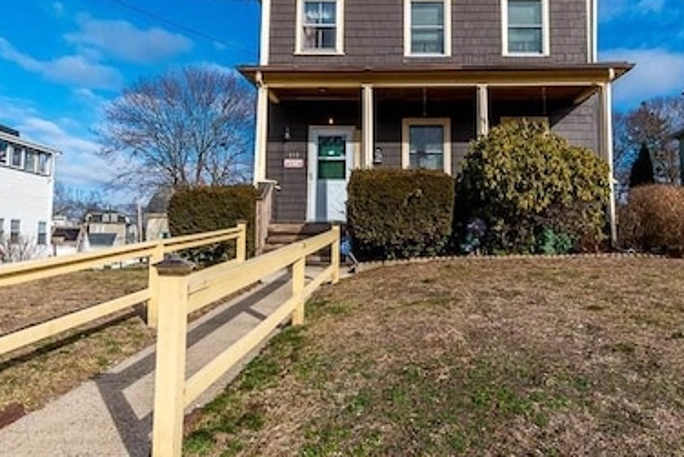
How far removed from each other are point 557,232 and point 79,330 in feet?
23.8

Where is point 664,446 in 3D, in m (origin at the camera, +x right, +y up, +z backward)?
(1.64, -1.10, -2.98)

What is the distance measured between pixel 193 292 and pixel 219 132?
33.5 m

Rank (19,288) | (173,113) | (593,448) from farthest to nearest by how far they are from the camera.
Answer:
(173,113)
(19,288)
(593,448)

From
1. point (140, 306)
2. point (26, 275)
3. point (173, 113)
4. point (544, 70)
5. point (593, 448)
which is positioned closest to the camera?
point (593, 448)

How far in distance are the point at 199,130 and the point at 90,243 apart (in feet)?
29.3

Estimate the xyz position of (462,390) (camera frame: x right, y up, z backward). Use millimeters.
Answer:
(764, -1009, -3702)

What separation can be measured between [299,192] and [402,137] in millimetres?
2710

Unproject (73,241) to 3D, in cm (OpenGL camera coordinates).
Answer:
(-1464, -62, -3251)

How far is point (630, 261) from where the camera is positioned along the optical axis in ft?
28.0

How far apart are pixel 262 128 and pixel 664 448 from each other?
9814mm

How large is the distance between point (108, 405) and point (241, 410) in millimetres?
880

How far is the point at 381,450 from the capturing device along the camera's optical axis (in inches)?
120

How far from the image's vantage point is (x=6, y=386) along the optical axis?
13.7ft

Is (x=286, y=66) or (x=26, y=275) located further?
(x=286, y=66)

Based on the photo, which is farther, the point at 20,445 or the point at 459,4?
the point at 459,4

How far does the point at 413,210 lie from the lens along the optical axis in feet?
31.6

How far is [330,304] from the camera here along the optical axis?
6.50 m

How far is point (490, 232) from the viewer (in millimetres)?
9806

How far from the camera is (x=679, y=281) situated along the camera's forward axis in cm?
677

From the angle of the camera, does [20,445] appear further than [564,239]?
No

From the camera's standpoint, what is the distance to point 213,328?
18.8 ft

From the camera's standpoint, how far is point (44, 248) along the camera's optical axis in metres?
25.7
